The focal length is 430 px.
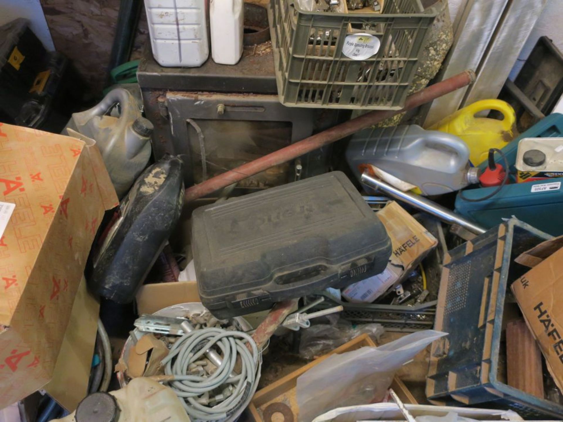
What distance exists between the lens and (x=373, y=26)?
1138 millimetres

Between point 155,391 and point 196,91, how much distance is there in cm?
86

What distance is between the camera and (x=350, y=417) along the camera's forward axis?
1180 mm

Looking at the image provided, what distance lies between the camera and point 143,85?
1.30 metres

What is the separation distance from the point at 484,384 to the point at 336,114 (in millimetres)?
922

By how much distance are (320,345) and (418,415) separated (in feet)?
1.56

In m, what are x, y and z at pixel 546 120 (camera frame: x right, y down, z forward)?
(0.97, -0.33, 1.59)

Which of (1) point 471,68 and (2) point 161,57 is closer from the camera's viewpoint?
(2) point 161,57

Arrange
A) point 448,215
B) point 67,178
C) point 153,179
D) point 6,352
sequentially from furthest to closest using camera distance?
point 448,215 → point 153,179 → point 67,178 → point 6,352

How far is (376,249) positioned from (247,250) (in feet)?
1.16

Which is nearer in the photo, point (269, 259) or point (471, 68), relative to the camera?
point (269, 259)

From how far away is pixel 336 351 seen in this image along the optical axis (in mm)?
1402

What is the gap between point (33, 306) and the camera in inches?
35.5

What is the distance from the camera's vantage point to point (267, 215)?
1226 millimetres

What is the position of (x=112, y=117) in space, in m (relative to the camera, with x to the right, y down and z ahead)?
(-0.51, -0.29, 1.32)

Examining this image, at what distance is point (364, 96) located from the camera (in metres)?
1.23

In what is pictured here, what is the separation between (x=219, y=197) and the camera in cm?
160

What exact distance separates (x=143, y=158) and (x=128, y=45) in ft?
3.08

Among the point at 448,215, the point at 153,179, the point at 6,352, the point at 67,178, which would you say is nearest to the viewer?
the point at 6,352

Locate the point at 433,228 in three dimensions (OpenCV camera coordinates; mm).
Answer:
(600, 70, 1702)

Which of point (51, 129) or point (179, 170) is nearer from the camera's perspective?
point (179, 170)

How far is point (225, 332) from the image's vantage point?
1.18 meters

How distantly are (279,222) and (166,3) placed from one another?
2.19 ft
